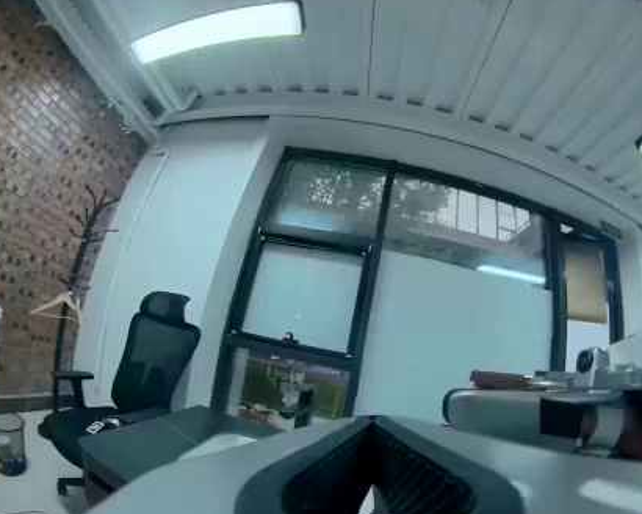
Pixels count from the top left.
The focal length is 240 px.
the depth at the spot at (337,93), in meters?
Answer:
1.84
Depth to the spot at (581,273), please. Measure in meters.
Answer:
1.41
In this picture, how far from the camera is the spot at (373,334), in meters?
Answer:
1.53
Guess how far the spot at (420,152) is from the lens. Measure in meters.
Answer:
1.87
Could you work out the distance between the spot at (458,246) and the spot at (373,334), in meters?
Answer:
0.98
